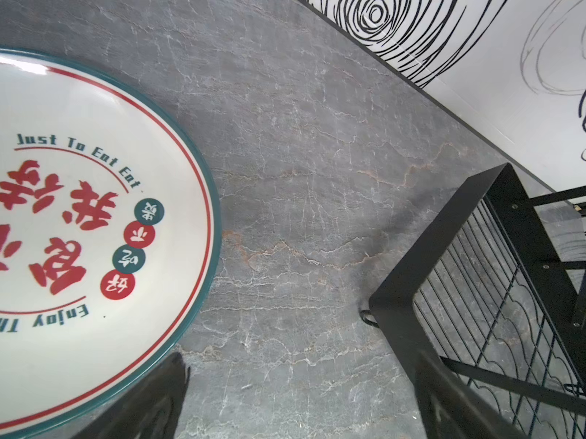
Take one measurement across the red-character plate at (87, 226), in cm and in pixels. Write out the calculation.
Real size ≈ 19.6 cm
Edge pixels: (86, 67), (86, 411)
Apparent size = 411 - 67 = 344 px
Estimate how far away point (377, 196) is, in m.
0.297
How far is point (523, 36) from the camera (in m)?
0.344
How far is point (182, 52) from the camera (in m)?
0.220
